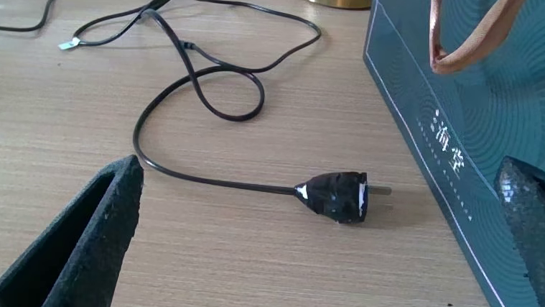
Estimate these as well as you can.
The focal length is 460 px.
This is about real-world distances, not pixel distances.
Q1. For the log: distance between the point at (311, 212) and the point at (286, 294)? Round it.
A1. Best guess: 6 centimetres.

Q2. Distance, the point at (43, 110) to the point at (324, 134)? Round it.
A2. Roughly 22 centimetres.

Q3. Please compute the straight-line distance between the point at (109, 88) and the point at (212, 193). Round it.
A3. I get 15 centimetres.

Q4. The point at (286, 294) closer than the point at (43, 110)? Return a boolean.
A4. true

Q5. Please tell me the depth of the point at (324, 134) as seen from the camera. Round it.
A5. 34 centimetres from the camera.

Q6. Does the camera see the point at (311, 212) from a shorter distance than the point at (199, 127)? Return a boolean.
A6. true

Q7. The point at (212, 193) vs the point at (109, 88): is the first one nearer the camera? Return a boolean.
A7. true

